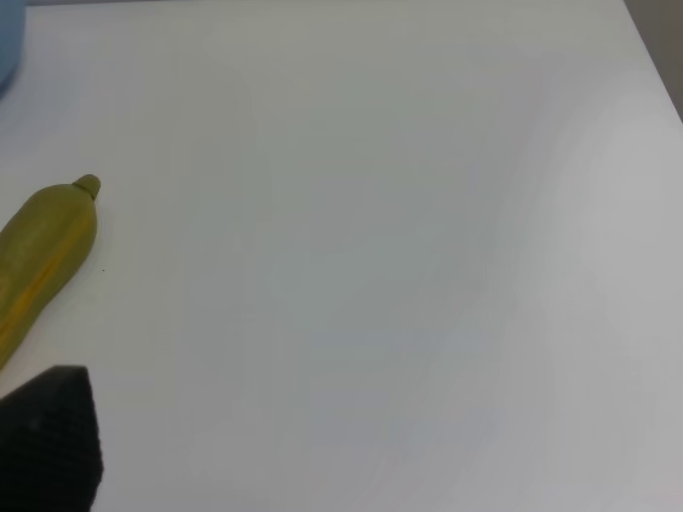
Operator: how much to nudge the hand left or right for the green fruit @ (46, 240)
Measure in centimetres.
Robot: For the green fruit @ (46, 240): 20.4 centimetres to the left.
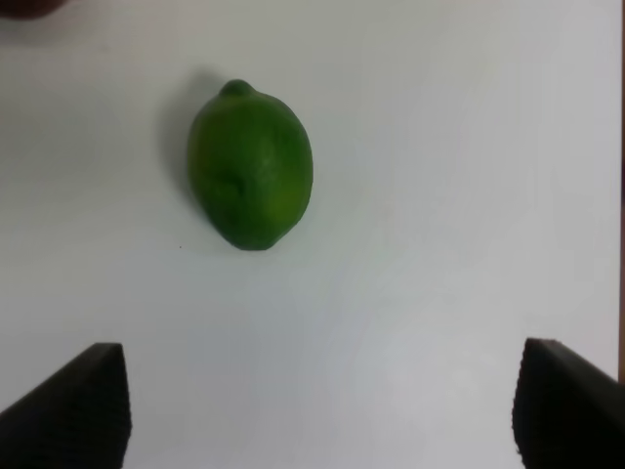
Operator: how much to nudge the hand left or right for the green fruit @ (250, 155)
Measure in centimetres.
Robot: For the green fruit @ (250, 155): 2.8 centimetres to the left.
